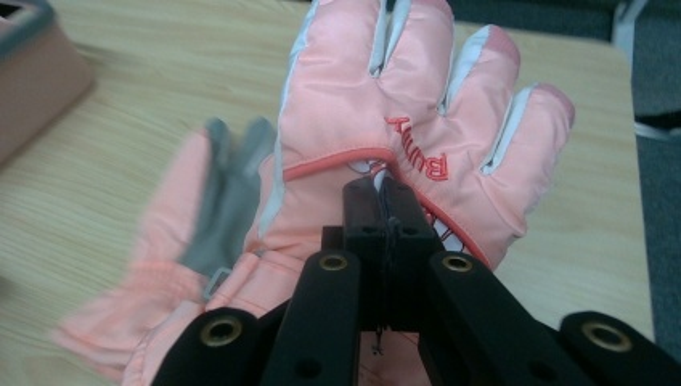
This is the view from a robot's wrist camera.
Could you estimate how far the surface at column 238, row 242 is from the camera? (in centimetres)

23.7

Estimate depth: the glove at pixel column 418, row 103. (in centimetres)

13.4

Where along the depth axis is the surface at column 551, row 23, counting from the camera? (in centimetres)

143.5

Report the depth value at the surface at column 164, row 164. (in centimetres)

32.4

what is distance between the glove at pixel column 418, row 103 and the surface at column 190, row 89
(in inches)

12.9

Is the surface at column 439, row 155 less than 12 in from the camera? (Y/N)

Y.

